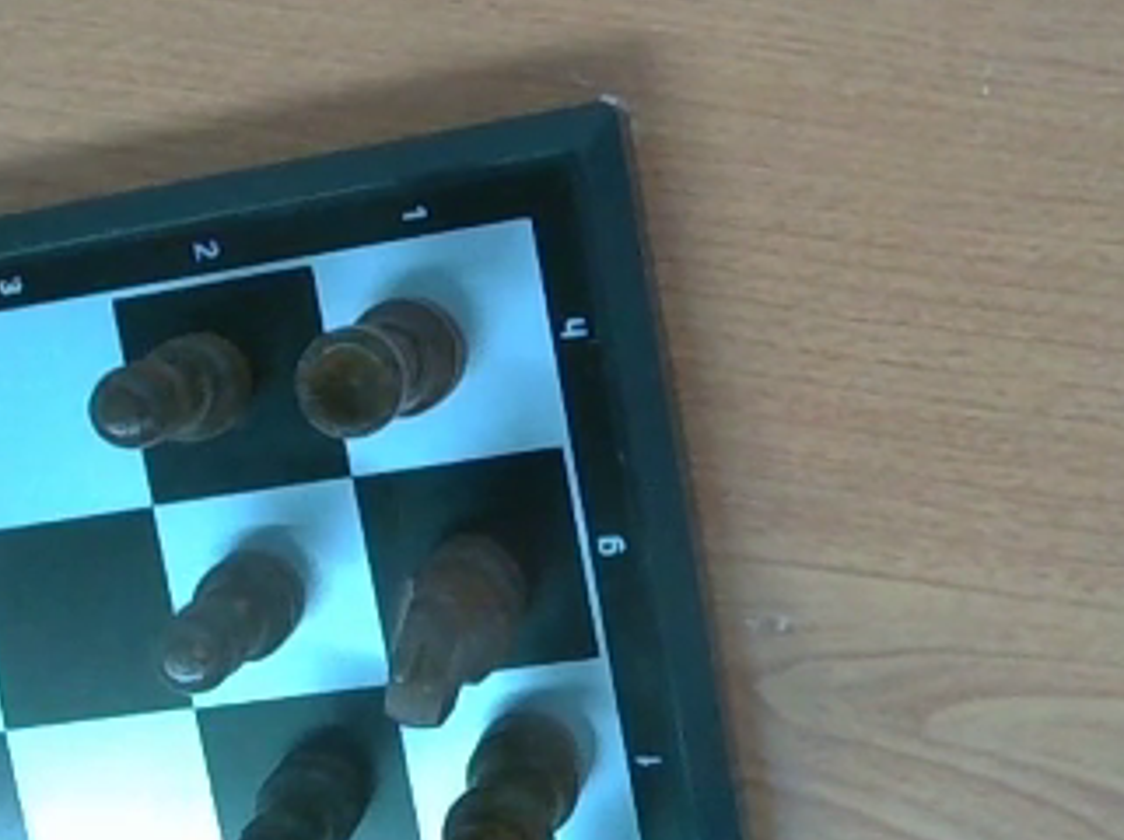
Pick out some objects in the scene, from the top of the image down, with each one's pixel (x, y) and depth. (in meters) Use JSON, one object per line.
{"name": "brown wooden chess piece", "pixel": [400, 358], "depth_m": 0.168}
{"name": "brown wooden chess piece", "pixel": [187, 386], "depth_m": 0.183}
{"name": "brown wooden chess piece", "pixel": [246, 607], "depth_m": 0.190}
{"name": "brown wooden chess piece", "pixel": [463, 610], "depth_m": 0.173}

